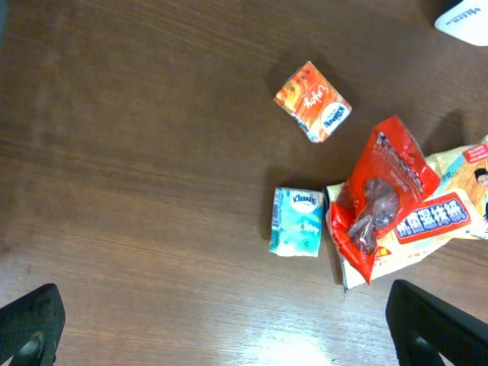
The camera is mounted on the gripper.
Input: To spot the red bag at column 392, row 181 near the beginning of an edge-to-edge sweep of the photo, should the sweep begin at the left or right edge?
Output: right
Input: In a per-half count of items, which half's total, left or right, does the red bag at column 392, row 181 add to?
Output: right
